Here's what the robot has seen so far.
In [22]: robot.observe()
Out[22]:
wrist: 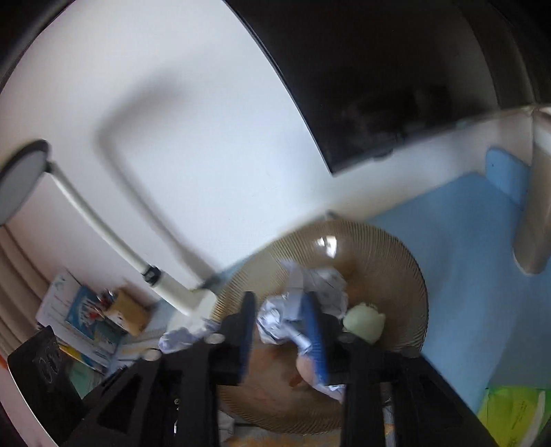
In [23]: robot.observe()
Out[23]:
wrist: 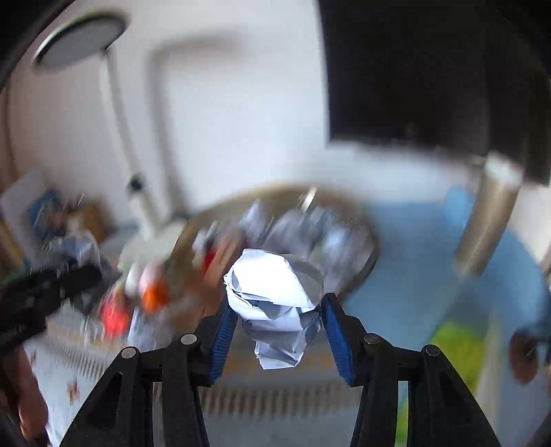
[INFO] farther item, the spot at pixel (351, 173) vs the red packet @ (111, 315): The spot at pixel (351, 173)
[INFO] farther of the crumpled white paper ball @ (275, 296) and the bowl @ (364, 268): The bowl
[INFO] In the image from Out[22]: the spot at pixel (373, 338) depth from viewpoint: 17 centimeters
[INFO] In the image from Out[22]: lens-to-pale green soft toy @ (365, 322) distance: 18 centimeters
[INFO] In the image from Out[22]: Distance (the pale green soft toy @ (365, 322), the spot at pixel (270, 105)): 27 centimeters
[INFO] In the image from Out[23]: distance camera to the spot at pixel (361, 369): 6 centimeters
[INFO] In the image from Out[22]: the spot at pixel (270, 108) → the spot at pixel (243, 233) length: 21 centimeters
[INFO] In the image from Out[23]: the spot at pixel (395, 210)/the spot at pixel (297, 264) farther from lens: The spot at pixel (395, 210)
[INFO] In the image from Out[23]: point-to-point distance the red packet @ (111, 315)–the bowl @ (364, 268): 35 centimeters
